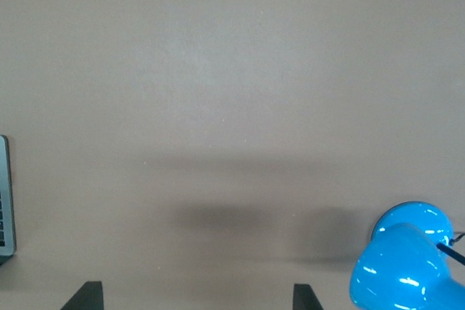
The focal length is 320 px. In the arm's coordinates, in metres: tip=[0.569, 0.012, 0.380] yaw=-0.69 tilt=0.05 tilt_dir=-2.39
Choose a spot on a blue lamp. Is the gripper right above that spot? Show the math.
Blue lamp: at (401, 281)
Going straight down, the gripper lands at: (215, 170)
Error right in the image ≈ 0.189 m
Error up in the image ≈ -0.076 m
Image right, in the arm's axes = (cos(yaw), sin(yaw)) = (cos(-0.69), sin(-0.69)) = (0.771, -0.637)
Image up, in the arm's axes = (-sin(yaw), cos(yaw)) = (0.637, 0.771)
Move = error right × image right + error up × image up = 0.189 × (0.771, -0.637) + (-0.076) × (0.637, 0.771) = (0.097, -0.179) m
Target = tip + move = (0.569, 0.012) + (0.097, -0.179) = (0.666, -0.167) m
Length of the move = √(0.097² + (-0.179)²) = 0.204 m
Lined up (within 0.02 m)? 0.204 ≥ 0.02, so no
